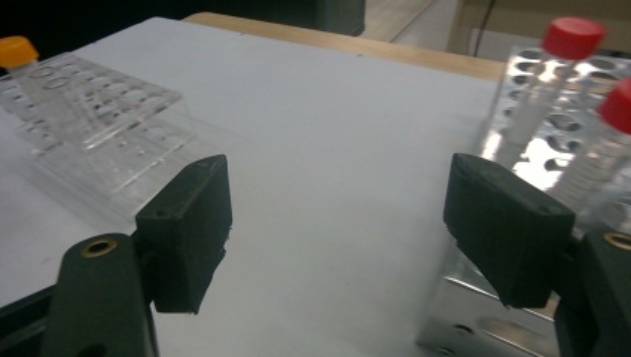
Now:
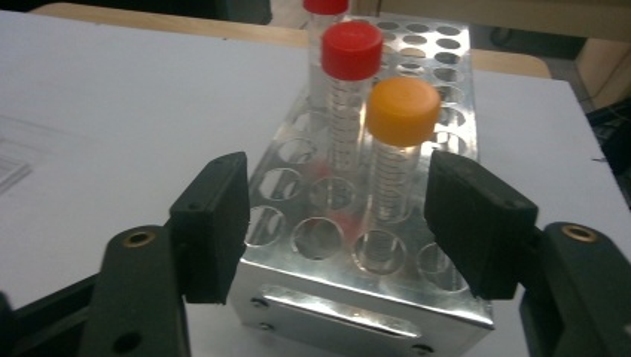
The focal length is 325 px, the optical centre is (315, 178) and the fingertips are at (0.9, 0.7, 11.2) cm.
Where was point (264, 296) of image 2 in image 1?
[481, 327]
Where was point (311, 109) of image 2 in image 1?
[506, 143]
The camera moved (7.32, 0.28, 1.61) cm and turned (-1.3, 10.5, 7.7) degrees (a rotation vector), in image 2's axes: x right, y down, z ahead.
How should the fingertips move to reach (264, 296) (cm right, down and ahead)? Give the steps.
Match in image 1: (481, 327)
Lens distortion: small
Corrected for the turn = (481, 327) rotated by (1.3, -10.5, -7.7) degrees = (427, 290)
Parallax in x = 427 - 264 = 163 px
Pixels from centre = 427 - 315 = 112 px
Depth = (focal length · move right - pixels from centre · move ahead) / parallax = (325 · 7.32 - 112 · 1.61) / 163 = (2379 - 180.32) / 163 = 2198.68 / 163 = 13.5 cm
Right of the camera = (x - centre x) · depth / focal length = (264 - 315) · 13.5 / 325 = -2.1 cm
Down from the camera = (y - centre y) · depth / focal length = (296 - 178) · 13.5 / 325 = 4.9 cm
From the fingertips = (right, down, depth) - fingertips = (-2.1, 4.9, 13.5) - (0.9, 0.7, 11.2) = (-3.0, 4.2, 2.3) cm
Would the fingertips close on that exact spot? no
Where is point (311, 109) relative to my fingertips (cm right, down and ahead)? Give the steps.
Match in image 1: (506, 143)
Lens distortion: small
Corrected for the turn = (506, 143) rotated by (1.3, -10.5, -7.7) degrees = (427, 119)
Parallax in x = 427 - 311 = 116 px
Pixels from centre = 427 - 315 = 112 px
Depth = (focal length · move right - pixels from centre · move ahead) / parallax = (325 · 7.32 - 112 · 1.61) / 116 = (2379 - 180.32) / 116 = 2198.68 / 116 = 19.0 cm
Right of the camera = (x - centre x) · depth / focal length = (311 - 315) · 19.0 / 325 = -0.2 cm
Down from the camera = (y - centre y) · depth / focal length = (109 - 178) · 19.0 / 325 = -4.0 cm
From the fingertips = (right, down, depth) - fingertips = (-0.2, -4.0, 19.0) - (0.9, 0.7, 11.2) = (-1.1, -4.7, 7.8) cm
Would the fingertips close on that exact spot? no
